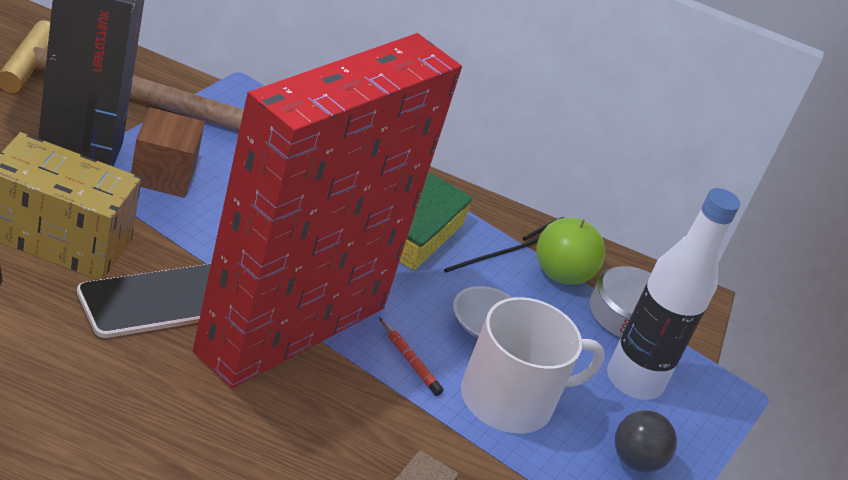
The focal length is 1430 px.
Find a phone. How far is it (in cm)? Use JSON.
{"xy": [144, 300], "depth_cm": 130.9}
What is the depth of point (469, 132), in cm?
197.4
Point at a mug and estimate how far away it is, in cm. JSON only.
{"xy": [516, 382], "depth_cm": 127.1}
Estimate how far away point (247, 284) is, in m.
1.194
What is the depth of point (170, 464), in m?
1.185
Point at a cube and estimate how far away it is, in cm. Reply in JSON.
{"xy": [167, 151], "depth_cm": 141.1}
